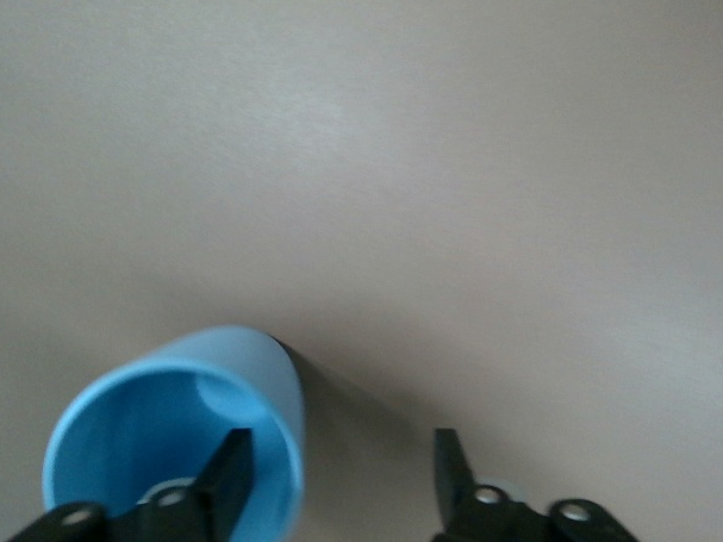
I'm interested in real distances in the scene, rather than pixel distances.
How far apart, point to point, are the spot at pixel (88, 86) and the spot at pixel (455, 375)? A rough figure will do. Approximately 23 cm
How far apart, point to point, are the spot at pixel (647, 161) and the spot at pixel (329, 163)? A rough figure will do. Approximately 16 cm
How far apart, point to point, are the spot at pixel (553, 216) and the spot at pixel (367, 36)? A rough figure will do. Approximately 13 cm
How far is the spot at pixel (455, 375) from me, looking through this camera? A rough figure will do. Approximately 24 cm
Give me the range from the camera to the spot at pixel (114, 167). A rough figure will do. Approximately 23 cm
